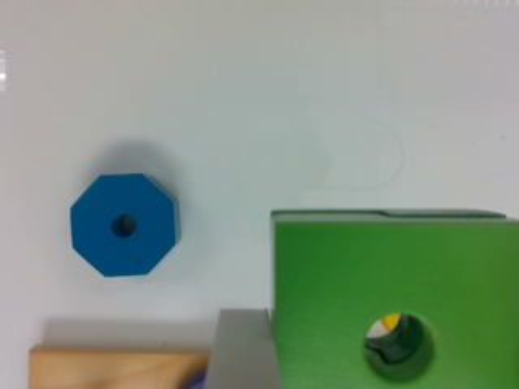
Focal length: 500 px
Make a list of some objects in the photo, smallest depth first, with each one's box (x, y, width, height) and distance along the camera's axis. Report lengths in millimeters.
- wooden board: [29, 345, 180, 44]; 347 mm
- blue octagonal block: [71, 173, 109, 104]; 360 mm

